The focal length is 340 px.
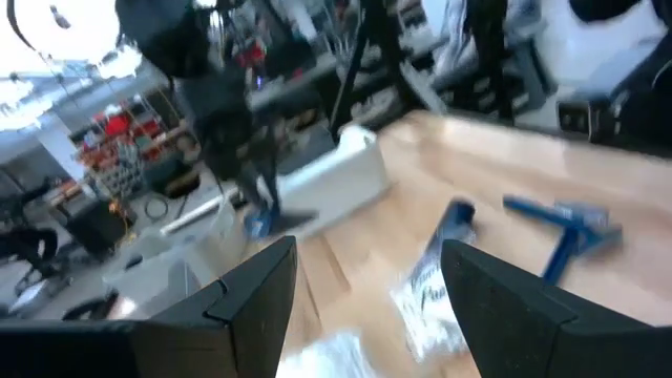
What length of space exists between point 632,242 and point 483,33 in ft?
2.207

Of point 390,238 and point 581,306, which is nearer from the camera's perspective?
point 581,306

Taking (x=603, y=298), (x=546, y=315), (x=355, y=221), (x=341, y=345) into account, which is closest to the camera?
(x=546, y=315)

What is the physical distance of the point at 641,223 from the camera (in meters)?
0.235

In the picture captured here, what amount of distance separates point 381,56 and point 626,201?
0.599 meters

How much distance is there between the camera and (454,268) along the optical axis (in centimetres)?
9.7

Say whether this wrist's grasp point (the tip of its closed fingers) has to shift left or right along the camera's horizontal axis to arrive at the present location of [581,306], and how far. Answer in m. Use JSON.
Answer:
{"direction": "right", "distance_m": 0.036}

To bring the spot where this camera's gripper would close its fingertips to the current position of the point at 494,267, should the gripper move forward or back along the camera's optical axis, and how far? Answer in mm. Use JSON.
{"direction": "back", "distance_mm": 26}

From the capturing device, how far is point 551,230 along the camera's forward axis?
0.262 meters

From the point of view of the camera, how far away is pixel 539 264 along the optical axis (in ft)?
0.801

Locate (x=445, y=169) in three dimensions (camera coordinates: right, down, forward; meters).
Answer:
(0.120, -0.025, 0.382)

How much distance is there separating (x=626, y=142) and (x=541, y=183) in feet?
0.399

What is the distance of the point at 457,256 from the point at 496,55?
821 mm

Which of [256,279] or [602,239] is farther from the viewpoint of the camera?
[602,239]

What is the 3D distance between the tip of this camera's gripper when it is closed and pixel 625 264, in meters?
0.208

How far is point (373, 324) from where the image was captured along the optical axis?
0.265m

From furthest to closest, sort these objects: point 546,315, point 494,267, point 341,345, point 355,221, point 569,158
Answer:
point 355,221, point 569,158, point 341,345, point 494,267, point 546,315

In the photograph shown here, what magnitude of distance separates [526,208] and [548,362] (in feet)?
0.828

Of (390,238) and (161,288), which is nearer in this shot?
(390,238)

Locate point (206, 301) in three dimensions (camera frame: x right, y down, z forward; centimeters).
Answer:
(-2.5, 2.1, 6.5)

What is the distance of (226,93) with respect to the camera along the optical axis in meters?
0.308

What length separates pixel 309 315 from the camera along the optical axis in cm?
30.2

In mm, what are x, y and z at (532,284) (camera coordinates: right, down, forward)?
(42, 20, 74)

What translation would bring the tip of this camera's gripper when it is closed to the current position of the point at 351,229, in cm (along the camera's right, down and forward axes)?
(0.3, 2.2, 26.4)

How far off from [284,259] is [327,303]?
0.230 metres

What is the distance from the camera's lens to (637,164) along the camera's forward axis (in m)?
0.275

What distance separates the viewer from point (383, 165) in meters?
0.434
